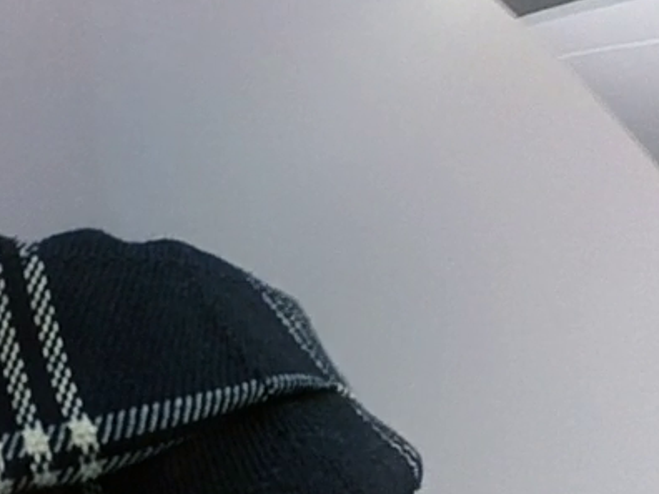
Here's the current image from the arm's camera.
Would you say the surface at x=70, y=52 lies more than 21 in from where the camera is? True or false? False
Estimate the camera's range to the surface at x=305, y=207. 15.4 in
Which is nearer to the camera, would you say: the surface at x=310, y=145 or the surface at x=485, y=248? The surface at x=310, y=145
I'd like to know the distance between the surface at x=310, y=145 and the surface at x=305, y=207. 1.7 in
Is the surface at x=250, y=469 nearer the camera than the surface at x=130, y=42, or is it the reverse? The surface at x=250, y=469
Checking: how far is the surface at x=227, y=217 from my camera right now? 14.7 in
